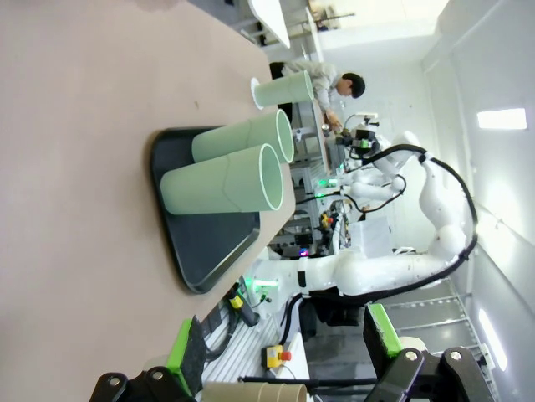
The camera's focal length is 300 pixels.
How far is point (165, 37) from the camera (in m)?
0.452
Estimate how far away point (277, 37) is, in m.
1.314
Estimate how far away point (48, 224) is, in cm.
24.2
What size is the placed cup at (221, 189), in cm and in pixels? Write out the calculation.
Physical size ≈ 17.1 cm
Edges: (164, 205), (281, 174)
Size in the image = √((281 − 164)² + (205 − 174)²) = 121 px
